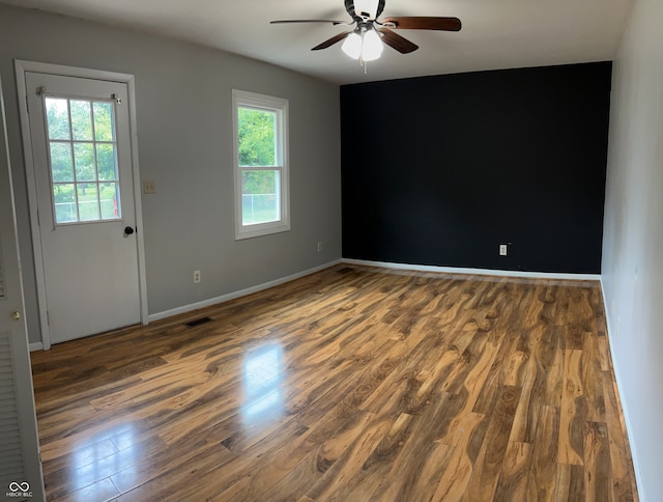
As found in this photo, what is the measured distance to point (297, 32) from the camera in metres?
3.93

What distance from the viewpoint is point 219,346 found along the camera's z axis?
12.1 ft

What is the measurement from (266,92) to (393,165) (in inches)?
77.5

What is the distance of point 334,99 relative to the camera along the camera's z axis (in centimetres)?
645

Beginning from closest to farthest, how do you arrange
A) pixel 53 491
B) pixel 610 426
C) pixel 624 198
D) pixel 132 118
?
1. pixel 53 491
2. pixel 610 426
3. pixel 624 198
4. pixel 132 118

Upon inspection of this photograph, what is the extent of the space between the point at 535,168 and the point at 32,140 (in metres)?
5.00

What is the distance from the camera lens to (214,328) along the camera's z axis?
411cm

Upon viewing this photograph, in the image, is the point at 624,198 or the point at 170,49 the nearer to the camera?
the point at 624,198

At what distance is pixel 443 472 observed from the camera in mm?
2143

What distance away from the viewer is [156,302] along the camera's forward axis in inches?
169

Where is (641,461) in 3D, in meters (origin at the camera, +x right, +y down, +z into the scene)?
(1.25, 0.84, 1.95)

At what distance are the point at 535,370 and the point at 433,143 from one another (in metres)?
3.58

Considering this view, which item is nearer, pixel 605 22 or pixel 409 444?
pixel 409 444

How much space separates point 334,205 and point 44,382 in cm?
429

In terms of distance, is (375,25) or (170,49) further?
(170,49)

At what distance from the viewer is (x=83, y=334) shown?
383 cm

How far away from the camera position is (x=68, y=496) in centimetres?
201

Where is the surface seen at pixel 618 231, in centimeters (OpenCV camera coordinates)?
(209, -14, 353)

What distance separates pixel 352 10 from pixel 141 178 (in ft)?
7.16

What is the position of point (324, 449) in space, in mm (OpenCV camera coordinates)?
(-32, 953, 2332)

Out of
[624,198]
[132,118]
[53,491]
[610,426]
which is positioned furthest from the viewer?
[132,118]

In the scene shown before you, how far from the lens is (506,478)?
2.09 meters

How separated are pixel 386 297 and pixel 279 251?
1.40 m
